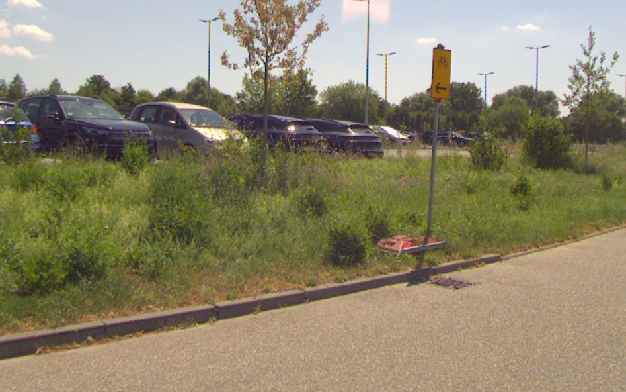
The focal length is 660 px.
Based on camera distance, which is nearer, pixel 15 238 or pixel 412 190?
pixel 15 238

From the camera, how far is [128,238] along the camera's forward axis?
23.7 feet

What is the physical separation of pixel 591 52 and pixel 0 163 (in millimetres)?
19121

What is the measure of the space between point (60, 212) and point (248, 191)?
308cm

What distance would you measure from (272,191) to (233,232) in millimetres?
2152

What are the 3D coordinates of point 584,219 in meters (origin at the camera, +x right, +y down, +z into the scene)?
(4.76, 0.38, 11.96)

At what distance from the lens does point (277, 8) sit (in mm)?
10678

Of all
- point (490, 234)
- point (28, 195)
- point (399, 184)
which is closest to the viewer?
point (28, 195)

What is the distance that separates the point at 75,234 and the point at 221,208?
2.98m

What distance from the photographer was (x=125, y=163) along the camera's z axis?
11.3 meters

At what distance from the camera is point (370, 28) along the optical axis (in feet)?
148

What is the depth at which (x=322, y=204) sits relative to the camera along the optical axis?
9339mm

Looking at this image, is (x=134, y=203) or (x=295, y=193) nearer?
(x=134, y=203)

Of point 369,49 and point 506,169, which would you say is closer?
point 506,169

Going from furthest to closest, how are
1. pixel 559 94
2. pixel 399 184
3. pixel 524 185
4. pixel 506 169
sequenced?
pixel 559 94
pixel 506 169
pixel 524 185
pixel 399 184

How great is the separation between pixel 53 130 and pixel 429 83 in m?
8.77

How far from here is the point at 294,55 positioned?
438 inches

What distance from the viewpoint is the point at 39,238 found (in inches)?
248

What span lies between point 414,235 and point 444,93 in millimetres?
1789

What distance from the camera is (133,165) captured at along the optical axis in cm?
1125

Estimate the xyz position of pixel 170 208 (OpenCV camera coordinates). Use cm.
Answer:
(-171, 14, 783)

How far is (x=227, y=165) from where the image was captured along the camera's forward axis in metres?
11.2

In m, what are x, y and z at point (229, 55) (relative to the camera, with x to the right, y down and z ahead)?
(-1.52, -2.45, 11.67)
